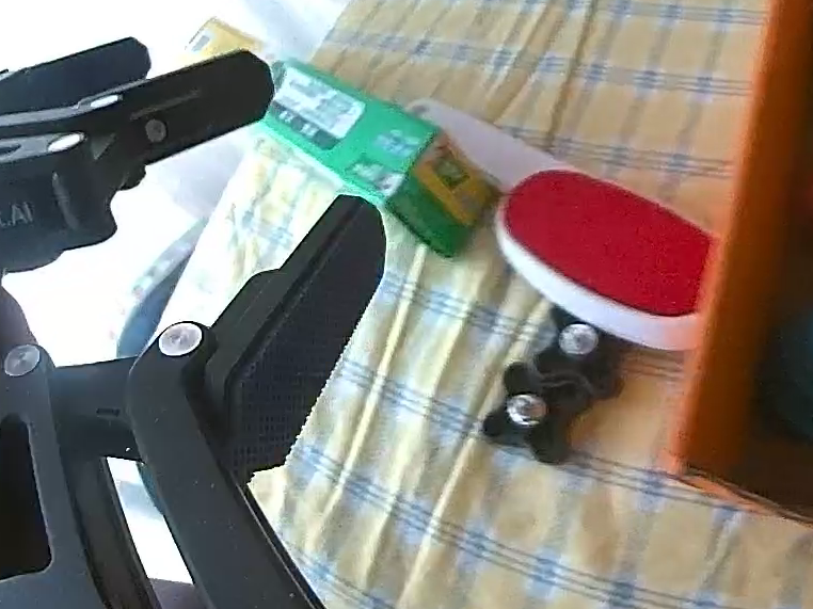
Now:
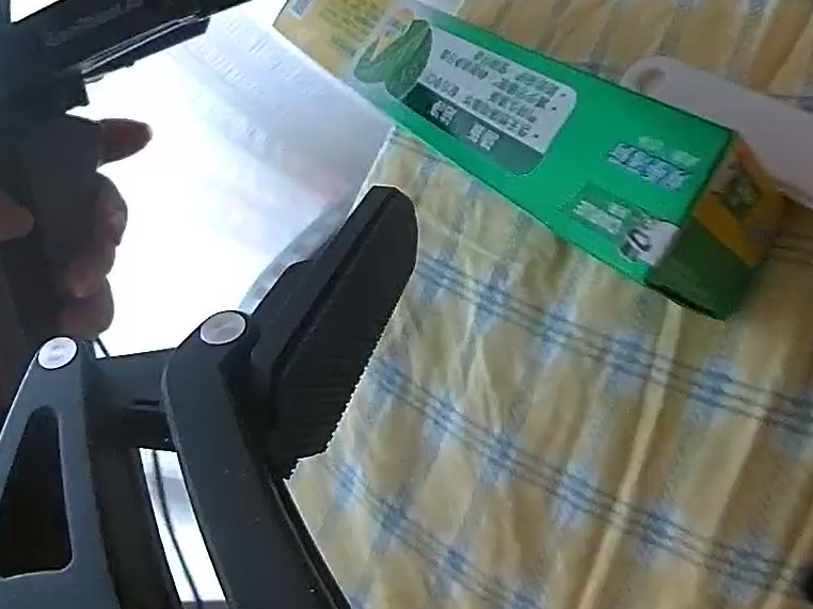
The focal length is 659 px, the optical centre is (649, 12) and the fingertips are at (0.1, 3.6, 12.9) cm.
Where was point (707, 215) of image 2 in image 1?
[427, 179]
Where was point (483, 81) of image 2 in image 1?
[313, 99]
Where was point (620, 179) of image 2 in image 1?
[378, 151]
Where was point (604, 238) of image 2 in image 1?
[367, 183]
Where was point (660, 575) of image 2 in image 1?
[400, 426]
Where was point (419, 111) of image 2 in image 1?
[274, 116]
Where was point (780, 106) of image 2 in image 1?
[497, 132]
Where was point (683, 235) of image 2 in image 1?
[407, 182]
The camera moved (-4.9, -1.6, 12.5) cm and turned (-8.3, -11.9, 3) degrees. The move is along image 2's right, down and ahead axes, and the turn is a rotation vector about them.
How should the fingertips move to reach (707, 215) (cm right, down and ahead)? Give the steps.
Match in image 1: (427, 179)
Lens distortion: too large to triangulate
Depth ≈ 14.9 cm
Right of the camera ≈ 1.4 cm
Down from the camera ≈ 4.8 cm
Offset = (right, down, depth) − fingertips = (1.4, 4.8, 14.9) − (0.1, 3.6, 12.9) = (1.3, 1.2, 2.0) cm
Between the fingers? no
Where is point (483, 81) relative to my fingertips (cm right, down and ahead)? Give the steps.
Match in image 1: (313, 99)
Lens distortion: too large to triangulate
Depth ≈ 19.2 cm
Right of the camera = (x − centre x) × depth ÷ focal length = (483 − 649) × 19.2 ÷ 659 = -4.8 cm
Down from the camera = (y − centre y) × depth ÷ focal length = (81 − 12) × 19.2 ÷ 659 = 2.0 cm
Offset = (right, down, depth) − fingertips = (-4.8, 2.0, 19.2) − (0.1, 3.6, 12.9) = (-4.9, -1.6, 6.3) cm
Between the fingers? no
